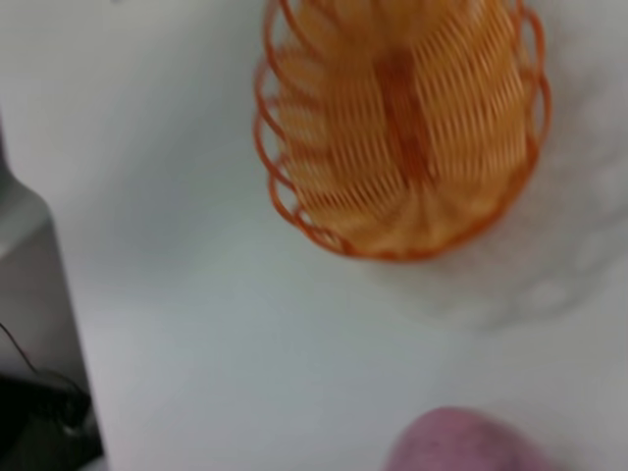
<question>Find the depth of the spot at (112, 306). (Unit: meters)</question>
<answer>Approximately 0.333 m.</answer>
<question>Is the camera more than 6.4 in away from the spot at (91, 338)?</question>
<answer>yes</answer>
